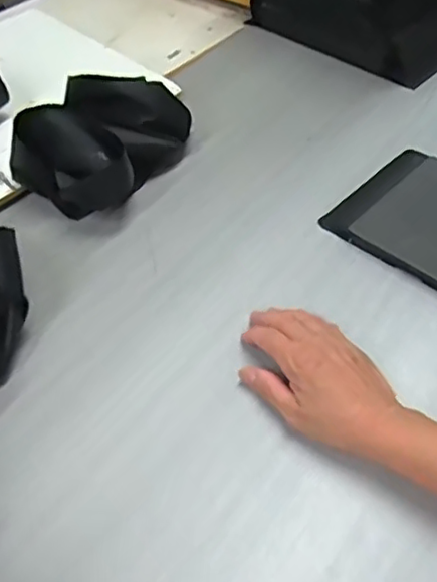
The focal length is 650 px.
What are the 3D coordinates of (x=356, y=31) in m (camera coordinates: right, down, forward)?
(0.173, -0.327, 0.790)

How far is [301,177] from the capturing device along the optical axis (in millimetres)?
689

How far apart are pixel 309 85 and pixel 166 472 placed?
1.774 feet

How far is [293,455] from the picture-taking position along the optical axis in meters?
0.50

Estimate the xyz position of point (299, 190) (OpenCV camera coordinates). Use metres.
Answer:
(0.087, -0.108, 0.680)

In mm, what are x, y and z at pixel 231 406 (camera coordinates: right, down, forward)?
(11, 95, 537)

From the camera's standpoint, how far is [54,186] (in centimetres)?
66.8

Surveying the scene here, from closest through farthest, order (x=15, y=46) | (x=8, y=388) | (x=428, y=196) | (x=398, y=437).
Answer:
(x=398, y=437), (x=8, y=388), (x=428, y=196), (x=15, y=46)

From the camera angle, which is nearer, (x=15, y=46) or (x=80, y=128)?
(x=80, y=128)

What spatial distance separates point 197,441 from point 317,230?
0.818 feet

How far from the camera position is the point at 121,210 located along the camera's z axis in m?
0.70

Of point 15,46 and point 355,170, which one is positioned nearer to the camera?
point 355,170

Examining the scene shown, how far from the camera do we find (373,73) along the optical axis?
819 millimetres

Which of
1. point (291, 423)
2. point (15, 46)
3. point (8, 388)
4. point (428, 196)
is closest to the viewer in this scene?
point (291, 423)

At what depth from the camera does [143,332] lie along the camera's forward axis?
60.3 centimetres

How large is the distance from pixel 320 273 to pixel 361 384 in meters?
0.17

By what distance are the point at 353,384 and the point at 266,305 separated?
0.522 feet

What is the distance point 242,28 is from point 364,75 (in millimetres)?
219

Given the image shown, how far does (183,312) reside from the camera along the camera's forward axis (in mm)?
615

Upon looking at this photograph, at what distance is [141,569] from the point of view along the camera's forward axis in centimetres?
47.4

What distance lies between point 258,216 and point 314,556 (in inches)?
13.63

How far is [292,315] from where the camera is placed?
0.54m
